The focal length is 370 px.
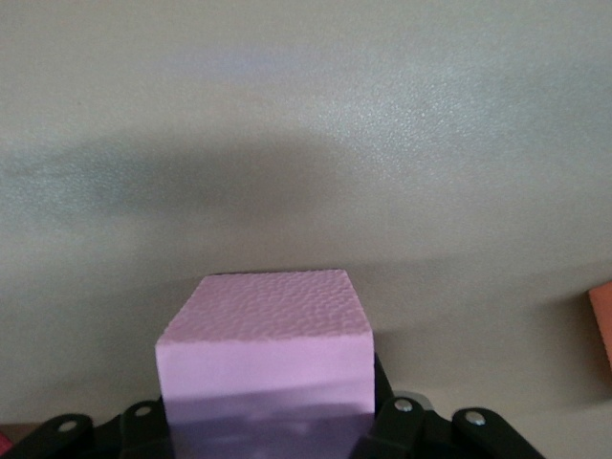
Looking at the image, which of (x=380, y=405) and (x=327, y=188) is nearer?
(x=380, y=405)

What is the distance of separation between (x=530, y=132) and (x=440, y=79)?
1.69 inches

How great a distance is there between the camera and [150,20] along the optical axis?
13.7 cm

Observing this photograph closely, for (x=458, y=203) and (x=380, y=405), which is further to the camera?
(x=458, y=203)

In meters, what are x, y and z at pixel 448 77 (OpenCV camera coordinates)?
(0.055, -0.060, 0.143)

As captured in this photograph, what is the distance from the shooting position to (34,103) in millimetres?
142

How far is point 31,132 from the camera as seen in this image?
0.472 feet

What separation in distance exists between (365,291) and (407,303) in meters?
0.020

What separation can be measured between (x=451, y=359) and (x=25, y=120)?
8.04 inches

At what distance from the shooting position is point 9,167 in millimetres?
146

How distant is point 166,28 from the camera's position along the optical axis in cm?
13.8

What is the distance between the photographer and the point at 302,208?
0.500 ft

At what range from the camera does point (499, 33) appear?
0.140m

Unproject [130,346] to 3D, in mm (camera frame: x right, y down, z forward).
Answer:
(-79, 51, 163)

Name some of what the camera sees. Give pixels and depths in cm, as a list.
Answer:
- pink block (266, 354): 10.0 cm

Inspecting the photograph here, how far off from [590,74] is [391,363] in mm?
144

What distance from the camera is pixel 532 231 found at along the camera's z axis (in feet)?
0.513

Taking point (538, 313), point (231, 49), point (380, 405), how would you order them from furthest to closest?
1. point (538, 313)
2. point (231, 49)
3. point (380, 405)
